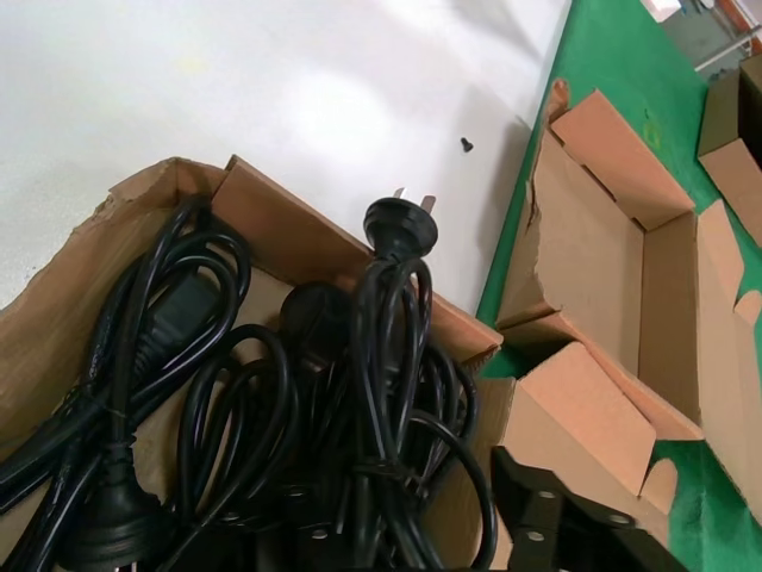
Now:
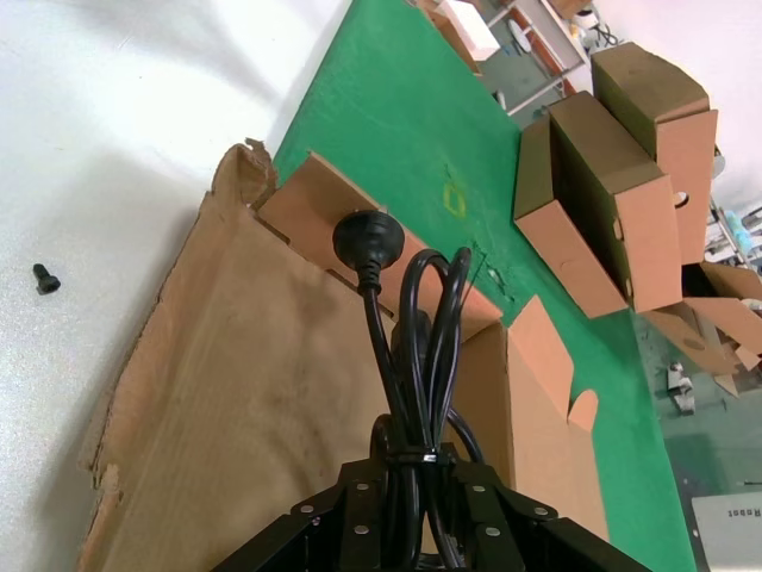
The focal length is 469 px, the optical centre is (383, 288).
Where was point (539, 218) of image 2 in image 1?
[721, 155]
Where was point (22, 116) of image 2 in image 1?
[444, 67]
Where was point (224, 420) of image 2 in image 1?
[540, 226]
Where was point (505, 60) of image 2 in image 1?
[681, 20]
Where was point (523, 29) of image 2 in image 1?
out of view
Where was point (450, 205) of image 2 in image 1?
[648, 139]
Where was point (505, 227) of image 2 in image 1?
[690, 161]
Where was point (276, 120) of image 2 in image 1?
[542, 73]
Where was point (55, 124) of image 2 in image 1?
[455, 72]
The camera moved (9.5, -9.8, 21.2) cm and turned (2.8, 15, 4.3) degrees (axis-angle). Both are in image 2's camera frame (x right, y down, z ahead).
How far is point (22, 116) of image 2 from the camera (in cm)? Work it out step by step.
In image 1: (444, 67)
Lens distortion: small
Without the rotation = (444, 67) rotated by (-2.8, -15, -4.3) degrees = (305, 94)
Shift in x = 305 - 22 = 283 px
Pixels from centre = 305 - 383 = -78 px
Depth = (focal length * move right - pixels from centre * move ahead) / shift = (469 * 9.5 - (-78) * 21.2) / 283 = (4455.5 - (-1653.6)) / 283 = 6109.1 / 283 = 21.6 cm
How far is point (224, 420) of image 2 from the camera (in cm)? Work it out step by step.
In image 1: (540, 226)
Lens distortion: small
Without the rotation = (540, 226) rotated by (-2.8, -15, -4.3) degrees = (407, 245)
Shift in x = 407 - 224 = 183 px
Pixels from centre = 407 - 383 = 24 px
Depth = (focal length * move right - pixels from centre * move ahead) / shift = (469 * 9.5 - 24 * 21.2) / 183 = (4455.5 - 508.8) / 183 = 3946.7 / 183 = 21.6 cm
